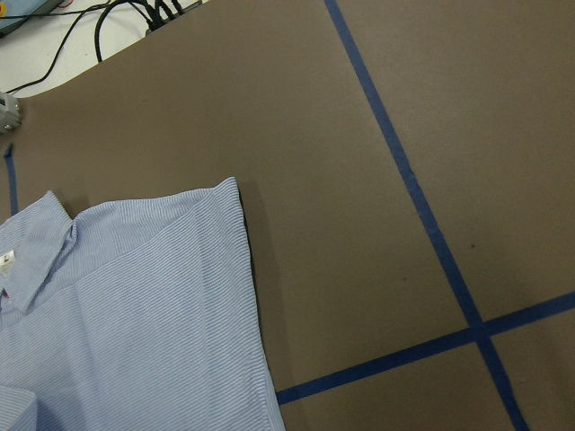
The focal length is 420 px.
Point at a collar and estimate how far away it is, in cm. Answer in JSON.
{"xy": [37, 233], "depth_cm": 42.7}
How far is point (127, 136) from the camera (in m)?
0.44
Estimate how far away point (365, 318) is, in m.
0.32
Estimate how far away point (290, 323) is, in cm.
33.4
